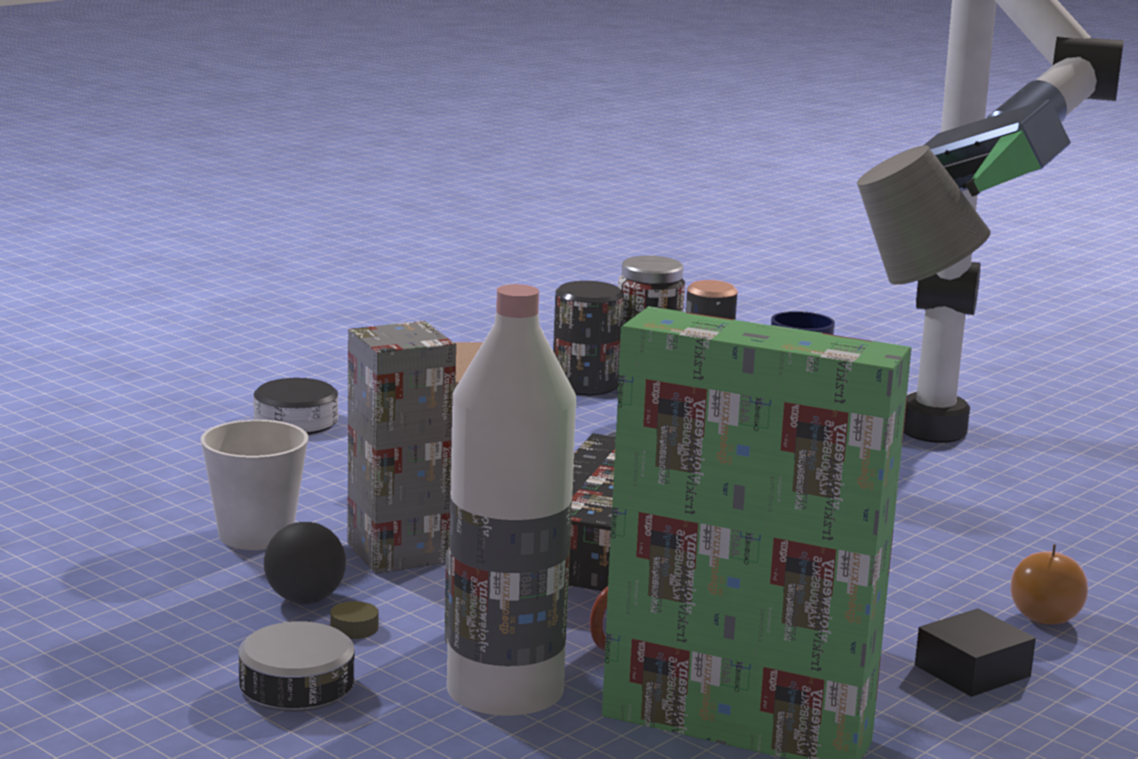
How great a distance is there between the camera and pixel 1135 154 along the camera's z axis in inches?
135.36

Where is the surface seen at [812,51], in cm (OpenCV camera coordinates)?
(53.7, -72.4, 435.3)

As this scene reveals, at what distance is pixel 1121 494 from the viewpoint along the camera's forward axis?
6.245 feet

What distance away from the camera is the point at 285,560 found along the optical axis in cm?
156.9

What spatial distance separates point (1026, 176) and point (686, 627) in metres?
2.022

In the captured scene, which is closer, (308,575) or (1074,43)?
(308,575)

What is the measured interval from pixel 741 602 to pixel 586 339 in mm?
752

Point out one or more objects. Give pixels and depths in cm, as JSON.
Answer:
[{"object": "can", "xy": [298, 403], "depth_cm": 195.7}, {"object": "bottle", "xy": [510, 517], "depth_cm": 138.9}]

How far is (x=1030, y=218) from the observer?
2.960 metres

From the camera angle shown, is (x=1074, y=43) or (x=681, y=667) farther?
(x=1074, y=43)

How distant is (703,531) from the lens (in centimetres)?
136.8

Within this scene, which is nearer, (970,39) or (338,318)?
(970,39)

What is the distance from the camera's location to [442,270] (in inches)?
100.81

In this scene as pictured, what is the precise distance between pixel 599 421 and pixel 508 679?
640 millimetres

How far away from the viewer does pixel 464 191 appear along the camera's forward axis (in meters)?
2.981

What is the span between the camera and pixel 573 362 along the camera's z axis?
2.103 metres

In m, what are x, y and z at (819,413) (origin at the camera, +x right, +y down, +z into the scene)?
(0.166, 0.023, 1.310)

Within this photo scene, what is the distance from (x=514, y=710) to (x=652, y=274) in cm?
77.8
